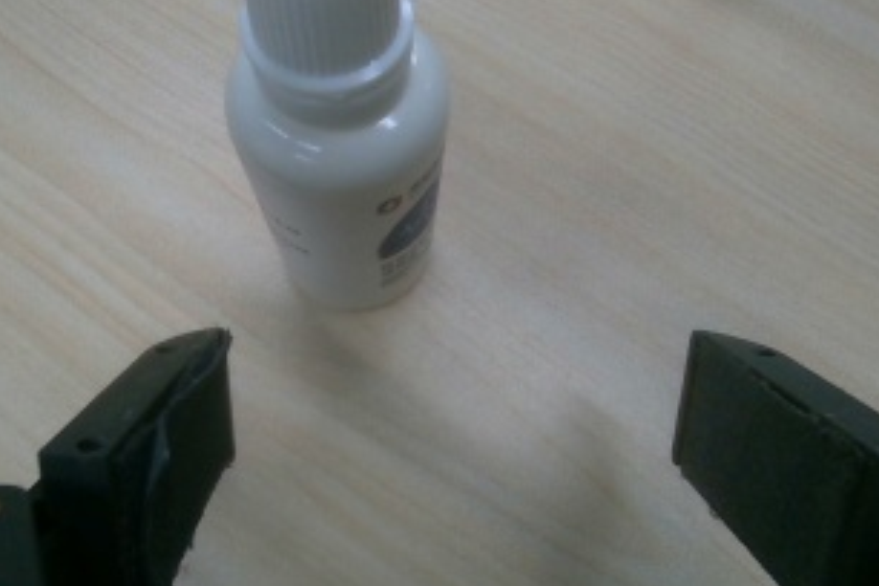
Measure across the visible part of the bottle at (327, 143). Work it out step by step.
True span ≈ 2.7 cm
Edges: (234, 143), (443, 143)
Span in pixels = 443 - 234 = 209 px
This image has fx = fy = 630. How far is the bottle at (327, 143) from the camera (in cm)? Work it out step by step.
Distance = focal length × true span / span in pixels = 630 × 2.7 / 209 = 8.1 cm
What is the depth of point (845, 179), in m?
0.138
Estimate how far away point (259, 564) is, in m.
0.113
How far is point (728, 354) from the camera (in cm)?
8.2
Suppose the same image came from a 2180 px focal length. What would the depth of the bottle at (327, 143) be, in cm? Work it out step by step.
Distance = focal length × true span / span in pixels = 2180 × 2.7 / 209 = 28.2 cm
